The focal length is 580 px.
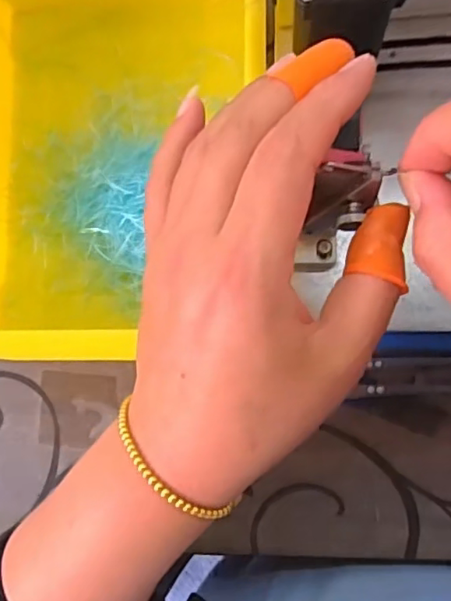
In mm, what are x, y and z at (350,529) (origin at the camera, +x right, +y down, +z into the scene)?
(70, 129, 320)

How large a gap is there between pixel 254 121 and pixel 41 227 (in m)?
0.203

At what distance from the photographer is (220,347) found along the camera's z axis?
188 mm

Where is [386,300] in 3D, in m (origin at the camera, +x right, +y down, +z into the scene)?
(0.054, 0.001, 0.200)

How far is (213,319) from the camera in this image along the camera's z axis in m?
0.186

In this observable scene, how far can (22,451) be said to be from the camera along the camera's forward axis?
343 mm

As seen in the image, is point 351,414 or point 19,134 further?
point 19,134

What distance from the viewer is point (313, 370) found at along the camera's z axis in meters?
0.194

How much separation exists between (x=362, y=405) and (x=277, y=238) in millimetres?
175

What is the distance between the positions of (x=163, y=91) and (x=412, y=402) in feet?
0.781

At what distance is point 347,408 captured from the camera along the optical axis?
32.6 centimetres

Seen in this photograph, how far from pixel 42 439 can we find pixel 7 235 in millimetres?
129

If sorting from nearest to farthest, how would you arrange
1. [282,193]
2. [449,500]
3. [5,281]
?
[282,193] < [449,500] < [5,281]

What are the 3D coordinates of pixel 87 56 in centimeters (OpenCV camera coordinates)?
(-9.0, -15.6, 38.5)

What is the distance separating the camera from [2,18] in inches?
14.79

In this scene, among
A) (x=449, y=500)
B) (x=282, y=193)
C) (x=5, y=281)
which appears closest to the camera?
(x=282, y=193)

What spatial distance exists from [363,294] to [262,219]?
0.149 feet

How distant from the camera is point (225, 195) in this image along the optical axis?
19.1 centimetres

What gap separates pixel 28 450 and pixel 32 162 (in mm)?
181

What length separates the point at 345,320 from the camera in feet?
0.650

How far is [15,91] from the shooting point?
0.381m

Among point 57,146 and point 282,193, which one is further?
point 57,146

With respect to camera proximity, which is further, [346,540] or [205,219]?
[346,540]
